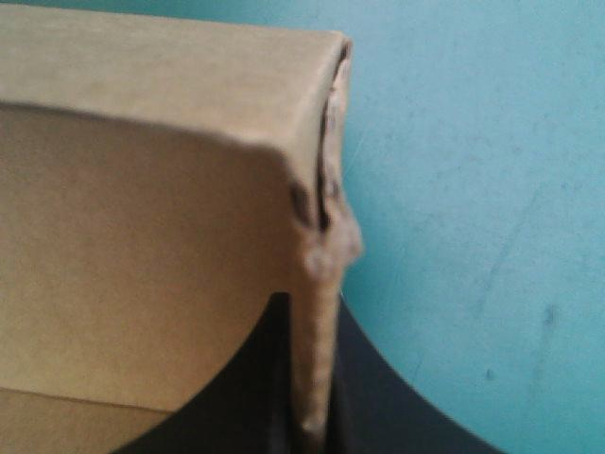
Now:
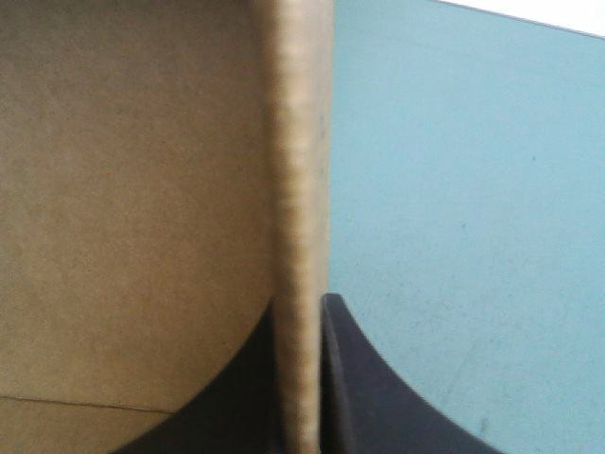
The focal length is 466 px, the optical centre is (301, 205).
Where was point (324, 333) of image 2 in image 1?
on the gripper
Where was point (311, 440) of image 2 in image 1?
moved
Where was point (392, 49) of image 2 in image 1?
out of view
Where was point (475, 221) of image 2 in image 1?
out of view
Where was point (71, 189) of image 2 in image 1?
out of view
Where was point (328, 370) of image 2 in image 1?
on the gripper
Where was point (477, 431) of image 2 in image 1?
[541, 324]
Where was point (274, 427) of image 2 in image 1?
on the gripper
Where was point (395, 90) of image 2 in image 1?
out of view
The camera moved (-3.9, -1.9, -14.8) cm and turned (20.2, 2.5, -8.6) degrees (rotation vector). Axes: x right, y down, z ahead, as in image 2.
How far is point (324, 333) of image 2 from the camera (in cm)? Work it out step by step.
In image 1: it moves with the camera, so can't triangulate
Depth: about 9.7 cm
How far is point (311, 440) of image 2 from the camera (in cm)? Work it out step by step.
In image 1: it moved, so can't triangulate
Depth: about 8.8 cm
